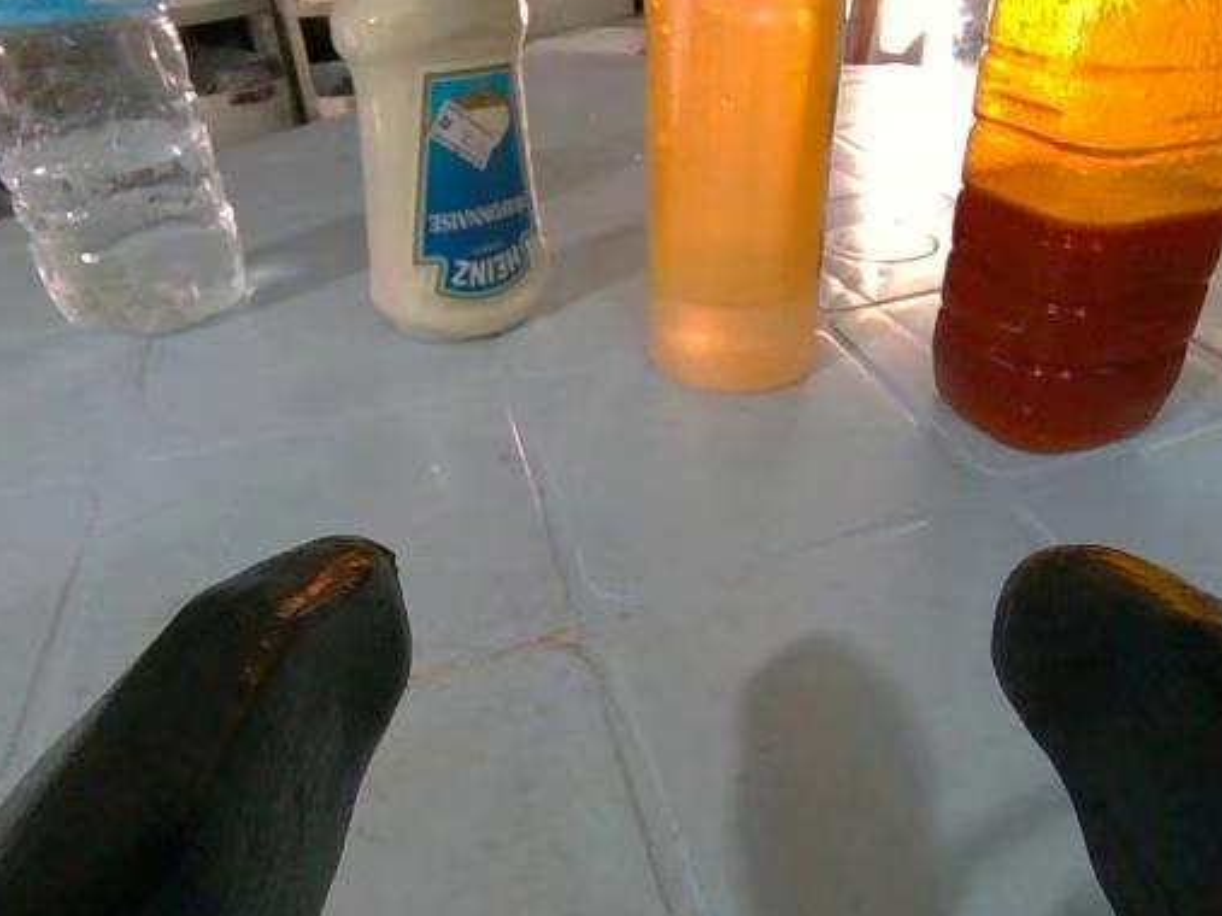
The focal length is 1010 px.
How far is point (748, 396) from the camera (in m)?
0.31
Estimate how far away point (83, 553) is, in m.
0.26
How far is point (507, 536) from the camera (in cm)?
25.5
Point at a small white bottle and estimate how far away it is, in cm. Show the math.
Location: (427, 30)
Edges: (362, 153), (525, 138)
Apparent span = sqrt((525 - 362)^2 + (153 - 138)^2) = 164 px
Actual span: about 5.1 cm
Depth = focal length * actual span / apparent span = 1010 * 5.1 / 164 = 31.4 cm
